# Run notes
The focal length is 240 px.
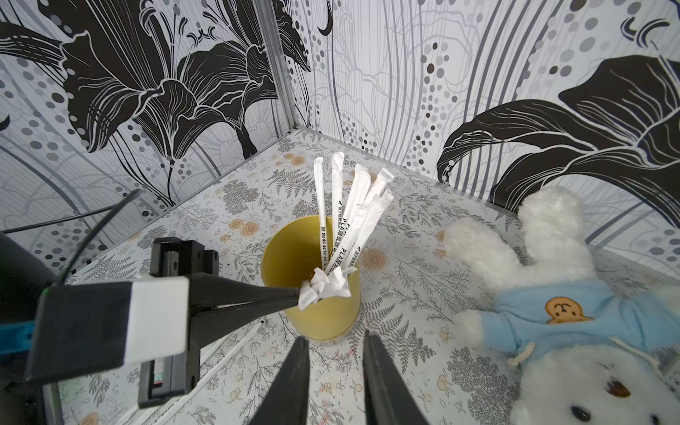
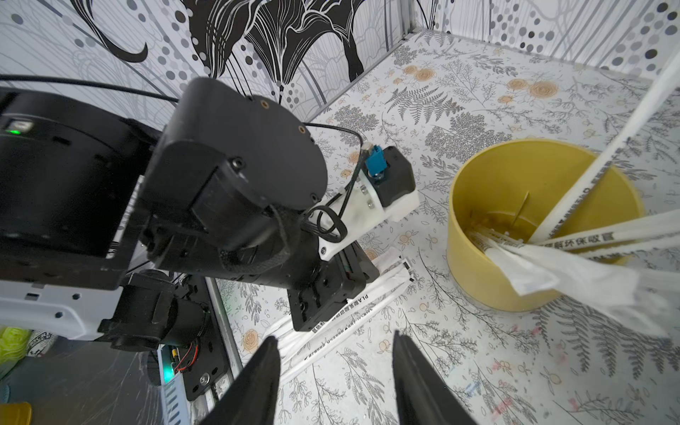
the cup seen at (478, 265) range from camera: 18.6 cm
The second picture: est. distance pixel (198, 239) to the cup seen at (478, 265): 19.8 cm
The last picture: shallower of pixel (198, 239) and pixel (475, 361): pixel (198, 239)
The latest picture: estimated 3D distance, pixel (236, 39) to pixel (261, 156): 50.9 cm
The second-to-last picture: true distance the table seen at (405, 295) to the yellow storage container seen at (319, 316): 18.4 cm
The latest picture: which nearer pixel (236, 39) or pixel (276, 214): pixel (276, 214)
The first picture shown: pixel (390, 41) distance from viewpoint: 48.1 cm
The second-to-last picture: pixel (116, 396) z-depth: 34.6 cm
